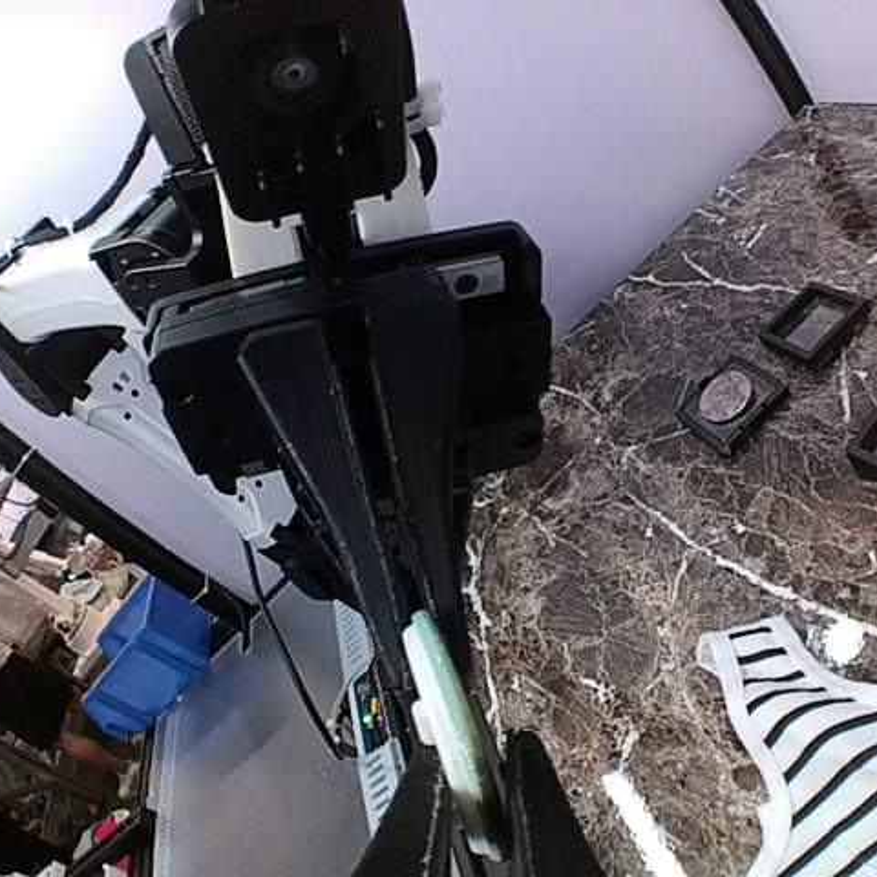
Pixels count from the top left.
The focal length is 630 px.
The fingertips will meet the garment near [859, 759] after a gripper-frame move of 5.5 inches to the right, 3.9 inches down and 2.0 inches forward.
